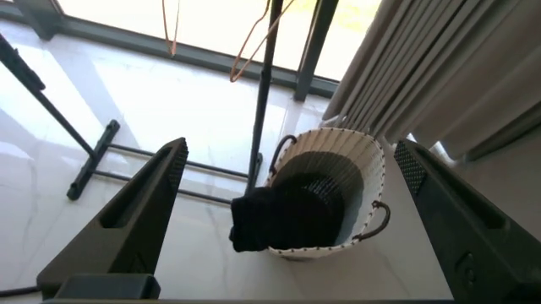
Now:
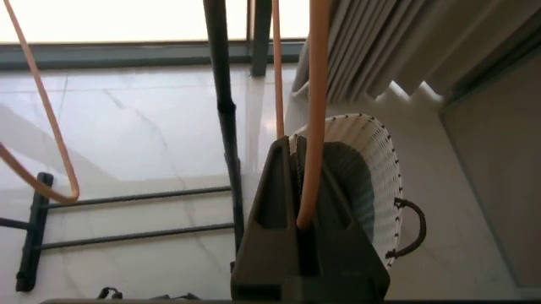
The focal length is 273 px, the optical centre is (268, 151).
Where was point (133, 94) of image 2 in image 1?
[198, 85]
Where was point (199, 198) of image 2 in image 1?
[221, 175]
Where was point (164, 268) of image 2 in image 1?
[176, 219]
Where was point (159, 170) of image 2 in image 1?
[198, 145]
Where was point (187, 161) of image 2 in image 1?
[221, 145]
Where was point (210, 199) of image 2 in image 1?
[229, 179]
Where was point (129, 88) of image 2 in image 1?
[197, 80]
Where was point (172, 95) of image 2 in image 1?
[227, 94]
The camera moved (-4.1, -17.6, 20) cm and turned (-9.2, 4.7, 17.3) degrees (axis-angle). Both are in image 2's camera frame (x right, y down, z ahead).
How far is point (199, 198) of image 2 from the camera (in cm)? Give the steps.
In image 1: (221, 175)
Lens distortion: small
With the camera's turn undone = (221, 175) rotated by (9.2, -4.7, -17.3) degrees = (201, 148)
Disparity in y = 148 − 198 = -50 px
Pixels from centre = 148 − 151 = -3 px
Depth = (focal length × move down − pixels from centre × move ahead) ÷ disparity = (273 × (-17.6) − (-3) × 20) ÷ (-50) = (-4804.8 − (-60)) ÷ (-50) = -4744.8 ÷ (-50) = 94.9 cm
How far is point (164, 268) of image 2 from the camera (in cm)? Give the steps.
In image 1: (176, 219)
Lens distortion: small
With the camera's turn undone = (176, 219) rotated by (9.2, -4.7, -17.3) degrees = (172, 203)
Disparity in y = 203 − 268 = -65 px
Pixels from centre = 203 − 151 = 52 px
Depth = (focal length × move down − pixels from centre × move ahead) ÷ disparity = (273 × (-17.6) − 52 × 20) ÷ (-65) = (-4804.8 − 1040) ÷ (-65) = -5844.8 ÷ (-65) = 89.9 cm
